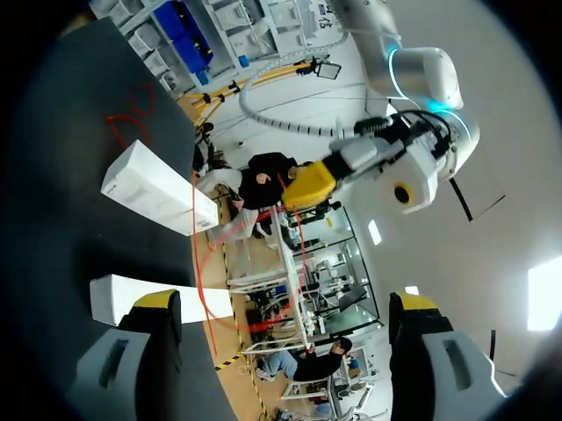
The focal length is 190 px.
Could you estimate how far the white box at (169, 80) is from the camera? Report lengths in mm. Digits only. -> 1190
